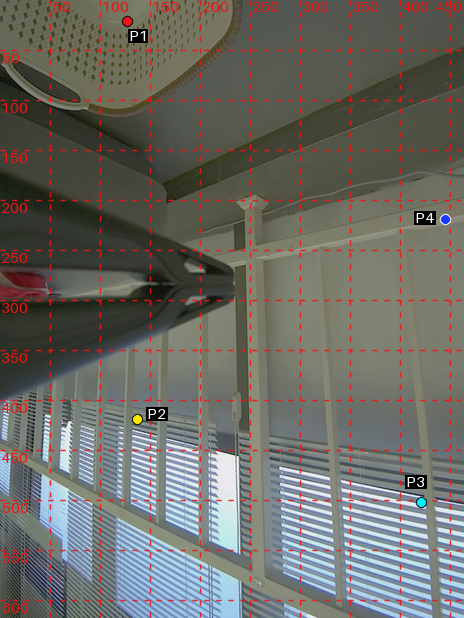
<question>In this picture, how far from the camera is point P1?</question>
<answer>0.415 m</answer>
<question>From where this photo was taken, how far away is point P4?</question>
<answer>0.581 m</answer>
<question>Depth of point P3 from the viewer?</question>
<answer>0.721 m</answer>
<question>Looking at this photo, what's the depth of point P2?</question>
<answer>1.276 m</answer>
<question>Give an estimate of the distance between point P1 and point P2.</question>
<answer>1.223 m</answer>
